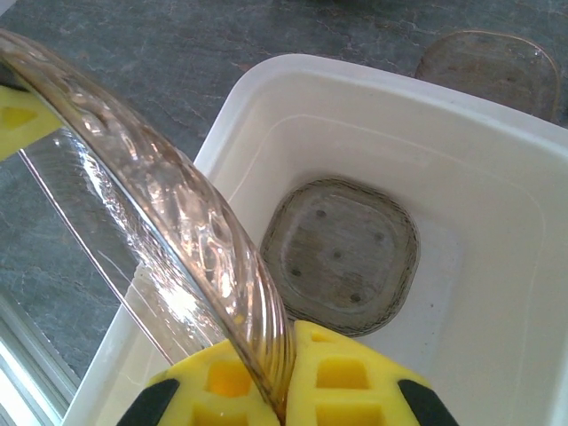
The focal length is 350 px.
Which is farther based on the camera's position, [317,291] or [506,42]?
[506,42]

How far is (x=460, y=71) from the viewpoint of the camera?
1.282ft

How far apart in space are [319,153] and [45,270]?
0.350m

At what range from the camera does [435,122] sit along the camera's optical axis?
0.218 metres

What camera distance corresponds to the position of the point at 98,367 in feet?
0.627

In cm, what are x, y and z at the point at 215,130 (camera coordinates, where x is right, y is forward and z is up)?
(-4.5, 21.6, 5.0)

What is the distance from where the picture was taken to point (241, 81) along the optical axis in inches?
8.71

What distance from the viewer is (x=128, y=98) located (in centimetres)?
44.8

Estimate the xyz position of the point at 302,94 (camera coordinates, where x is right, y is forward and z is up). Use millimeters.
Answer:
(10, 236, 79)

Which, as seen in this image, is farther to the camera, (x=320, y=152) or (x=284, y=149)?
(x=320, y=152)

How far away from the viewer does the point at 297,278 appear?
13.85 inches

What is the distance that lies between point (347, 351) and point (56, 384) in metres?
0.428

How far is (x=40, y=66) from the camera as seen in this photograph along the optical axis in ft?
0.200

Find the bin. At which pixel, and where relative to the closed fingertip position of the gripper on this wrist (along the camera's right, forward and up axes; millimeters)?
(497, 177), offset (146, 146, 58)

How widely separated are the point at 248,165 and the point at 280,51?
0.251m

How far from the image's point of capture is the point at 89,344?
0.376 m

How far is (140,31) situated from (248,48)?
0.529 feet

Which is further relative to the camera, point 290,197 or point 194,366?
point 290,197
